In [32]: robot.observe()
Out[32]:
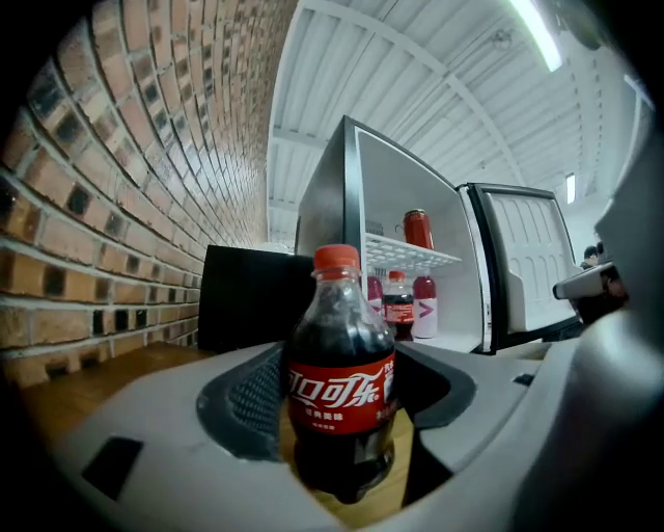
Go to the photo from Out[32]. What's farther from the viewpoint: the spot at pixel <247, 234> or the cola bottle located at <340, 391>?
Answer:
the spot at pixel <247, 234>
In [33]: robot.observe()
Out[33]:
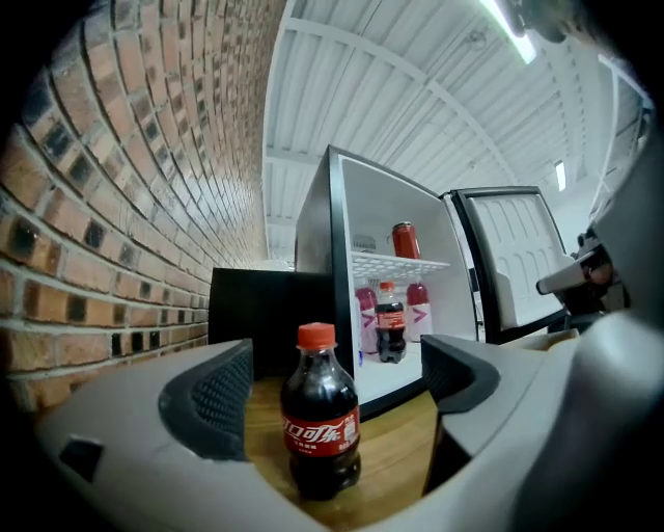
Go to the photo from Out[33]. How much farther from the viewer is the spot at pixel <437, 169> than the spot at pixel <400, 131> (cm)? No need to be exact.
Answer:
50 cm
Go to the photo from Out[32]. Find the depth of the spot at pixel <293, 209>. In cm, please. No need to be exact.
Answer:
311 cm
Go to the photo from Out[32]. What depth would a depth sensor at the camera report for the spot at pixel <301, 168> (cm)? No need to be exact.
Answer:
216 cm
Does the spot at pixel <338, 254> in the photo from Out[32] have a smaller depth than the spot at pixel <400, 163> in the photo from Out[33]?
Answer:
yes
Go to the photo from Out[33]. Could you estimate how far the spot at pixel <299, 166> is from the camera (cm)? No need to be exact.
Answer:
186 cm
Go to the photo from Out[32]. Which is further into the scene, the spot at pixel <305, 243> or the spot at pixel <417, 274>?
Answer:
the spot at pixel <417, 274>
